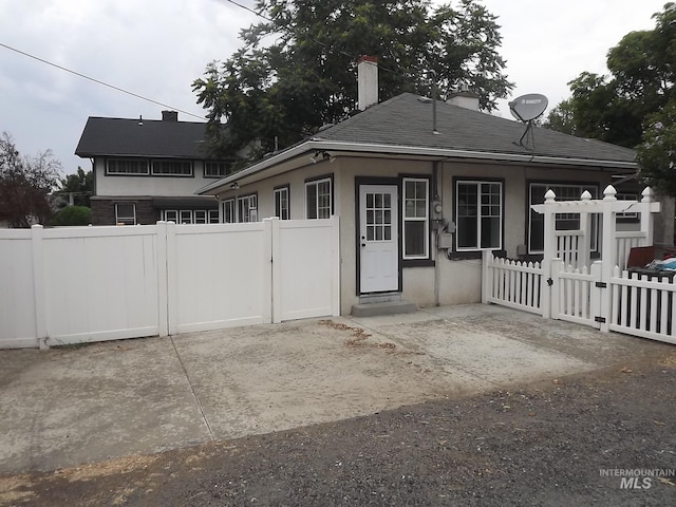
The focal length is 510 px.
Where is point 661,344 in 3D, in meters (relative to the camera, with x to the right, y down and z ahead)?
(4.08, 1.15, 6.39)

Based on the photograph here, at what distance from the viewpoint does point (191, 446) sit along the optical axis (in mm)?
3734

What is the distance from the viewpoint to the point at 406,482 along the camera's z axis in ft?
10.3

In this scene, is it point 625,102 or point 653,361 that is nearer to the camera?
point 653,361

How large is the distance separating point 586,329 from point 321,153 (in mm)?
4764

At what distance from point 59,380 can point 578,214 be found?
982 cm

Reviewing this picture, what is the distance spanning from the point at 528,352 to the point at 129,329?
524 centimetres

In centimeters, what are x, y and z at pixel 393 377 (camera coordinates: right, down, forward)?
(57, 128, 525)

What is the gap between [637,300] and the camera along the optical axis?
22.3 ft

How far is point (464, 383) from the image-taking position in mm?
5031

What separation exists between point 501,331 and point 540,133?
6.39 meters

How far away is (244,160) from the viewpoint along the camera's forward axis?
23.7 m

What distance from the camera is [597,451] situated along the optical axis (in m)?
3.52

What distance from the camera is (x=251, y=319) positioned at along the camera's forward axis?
7.73 m

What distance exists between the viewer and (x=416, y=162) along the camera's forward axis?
29.5 feet

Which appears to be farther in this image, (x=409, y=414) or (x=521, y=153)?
(x=521, y=153)

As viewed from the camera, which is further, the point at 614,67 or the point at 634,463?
the point at 614,67

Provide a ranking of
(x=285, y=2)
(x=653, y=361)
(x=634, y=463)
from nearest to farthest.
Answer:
(x=634, y=463), (x=653, y=361), (x=285, y=2)

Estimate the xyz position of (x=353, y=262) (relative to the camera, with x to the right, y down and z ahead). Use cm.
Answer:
(26, 15, 853)

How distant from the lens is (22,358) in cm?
609

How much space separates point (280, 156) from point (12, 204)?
2101 centimetres

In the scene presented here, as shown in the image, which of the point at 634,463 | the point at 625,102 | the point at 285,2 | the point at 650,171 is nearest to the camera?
the point at 634,463

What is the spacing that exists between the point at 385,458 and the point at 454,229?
629cm
